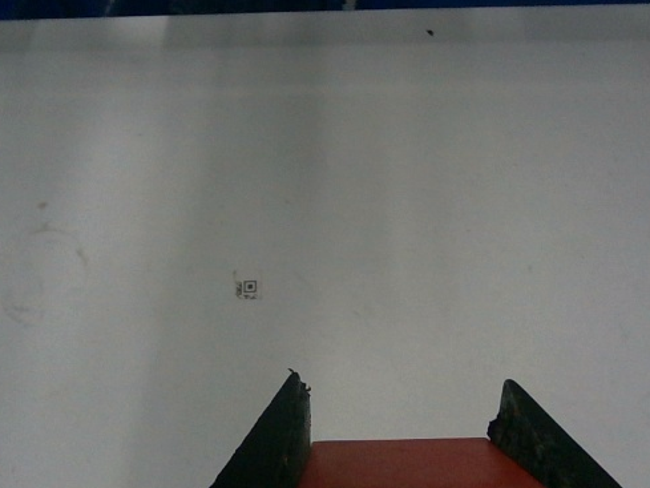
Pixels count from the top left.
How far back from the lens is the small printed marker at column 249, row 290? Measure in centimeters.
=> ~31.7 cm.
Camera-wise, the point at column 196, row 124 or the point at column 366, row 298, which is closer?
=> The point at column 366, row 298.
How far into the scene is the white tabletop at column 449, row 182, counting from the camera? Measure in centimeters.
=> ~33.8 cm.
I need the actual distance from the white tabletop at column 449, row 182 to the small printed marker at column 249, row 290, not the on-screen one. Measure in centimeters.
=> ~14.1 cm.
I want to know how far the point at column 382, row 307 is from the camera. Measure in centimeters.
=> ~30.6 cm.
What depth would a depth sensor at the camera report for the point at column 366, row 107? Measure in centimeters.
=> ~36.9 cm.
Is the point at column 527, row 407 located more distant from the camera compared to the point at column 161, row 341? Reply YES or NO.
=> NO.
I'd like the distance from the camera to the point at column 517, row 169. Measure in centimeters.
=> ~33.8 cm.
